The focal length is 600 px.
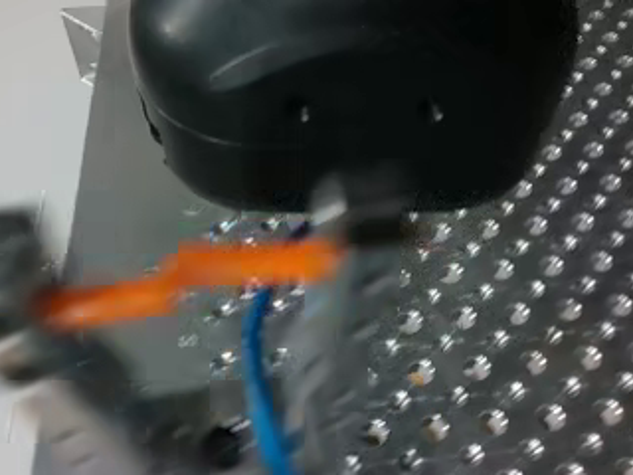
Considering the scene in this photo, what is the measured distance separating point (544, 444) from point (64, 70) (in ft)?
1.003

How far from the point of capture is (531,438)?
20.2 cm

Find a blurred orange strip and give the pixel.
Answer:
(248, 266)

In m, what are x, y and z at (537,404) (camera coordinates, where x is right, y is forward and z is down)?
(0.075, 0.209, 0.057)

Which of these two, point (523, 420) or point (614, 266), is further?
point (614, 266)

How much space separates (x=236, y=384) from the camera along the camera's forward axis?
0.685 ft

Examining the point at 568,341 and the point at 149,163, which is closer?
the point at 568,341

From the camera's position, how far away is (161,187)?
0.860ft

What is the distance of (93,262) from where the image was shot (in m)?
0.237

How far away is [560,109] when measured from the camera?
0.299 metres

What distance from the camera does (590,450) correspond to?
20.0 cm

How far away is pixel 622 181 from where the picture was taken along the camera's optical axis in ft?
0.894

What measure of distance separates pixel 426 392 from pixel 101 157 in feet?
0.574

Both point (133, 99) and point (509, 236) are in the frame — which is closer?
point (509, 236)

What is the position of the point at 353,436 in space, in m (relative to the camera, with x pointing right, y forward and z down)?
(0.012, 0.200, 0.067)

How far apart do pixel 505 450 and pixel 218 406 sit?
0.316 ft

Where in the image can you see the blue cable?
(262,386)

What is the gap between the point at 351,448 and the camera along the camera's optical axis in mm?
198

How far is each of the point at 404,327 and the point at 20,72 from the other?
0.262 metres
